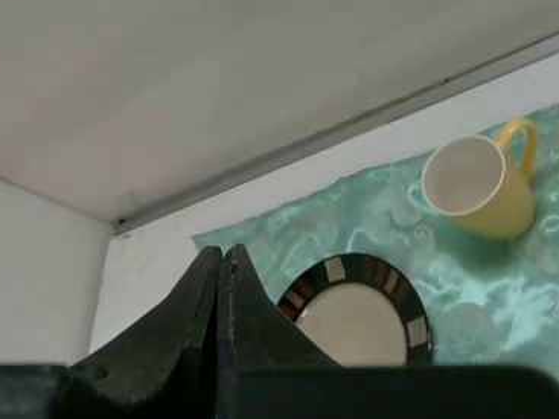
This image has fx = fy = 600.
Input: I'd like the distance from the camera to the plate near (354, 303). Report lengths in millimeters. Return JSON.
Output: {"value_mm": 681}
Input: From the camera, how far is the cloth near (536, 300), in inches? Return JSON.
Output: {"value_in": 21.5}
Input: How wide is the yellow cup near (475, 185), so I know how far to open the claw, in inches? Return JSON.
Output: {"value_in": 3.7}
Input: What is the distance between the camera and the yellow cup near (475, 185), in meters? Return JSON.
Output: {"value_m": 0.580}
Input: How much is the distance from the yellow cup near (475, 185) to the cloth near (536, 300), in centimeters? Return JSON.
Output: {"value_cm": 11.9}
